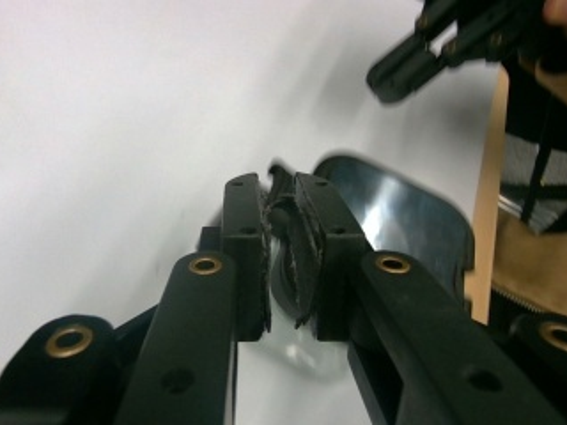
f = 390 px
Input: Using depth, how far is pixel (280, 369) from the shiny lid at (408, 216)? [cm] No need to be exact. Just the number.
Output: 10
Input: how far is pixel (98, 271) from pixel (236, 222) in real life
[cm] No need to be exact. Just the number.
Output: 14
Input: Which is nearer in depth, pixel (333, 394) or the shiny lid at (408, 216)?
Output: shiny lid at (408, 216)
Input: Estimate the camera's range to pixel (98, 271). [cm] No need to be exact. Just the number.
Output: 19
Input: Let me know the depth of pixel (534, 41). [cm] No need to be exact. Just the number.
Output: 23
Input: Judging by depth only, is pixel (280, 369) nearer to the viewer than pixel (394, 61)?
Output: yep
